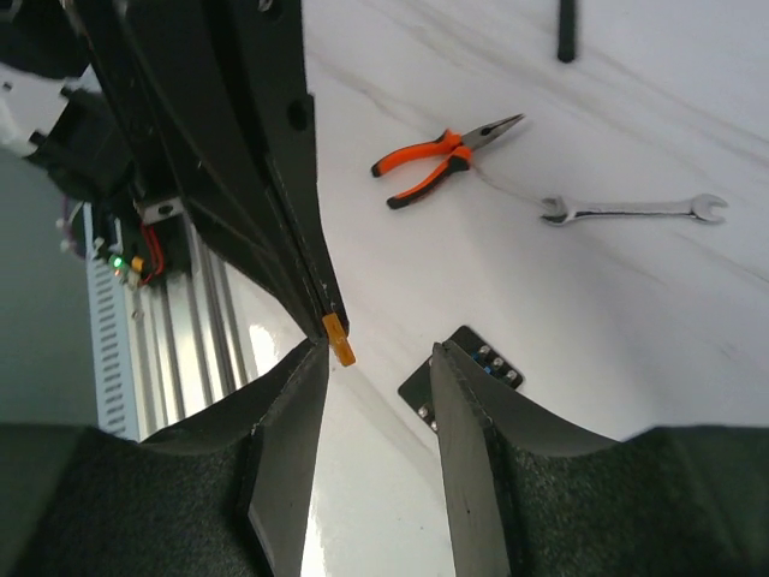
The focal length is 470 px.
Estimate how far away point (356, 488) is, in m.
0.393
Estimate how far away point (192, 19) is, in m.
0.138
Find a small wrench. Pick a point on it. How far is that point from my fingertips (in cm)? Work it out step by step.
Where the fingertips would meet: at (369, 349), depth ≈ 14.9 cm
Small wrench: at (561, 209), depth ≈ 43.7 cm
Forward = object depth - fingertip depth = 43.7 - 14.9 = 28.8 cm
Right of the fingertips ≈ 16.7 cm
Down from the fingertips ≈ -9.4 cm
Straight-line distance = √(forward² + right² + down²) = √(28.8² + 16.7² + (-9.4)²) = 34.6 cm
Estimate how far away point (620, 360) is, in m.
0.386
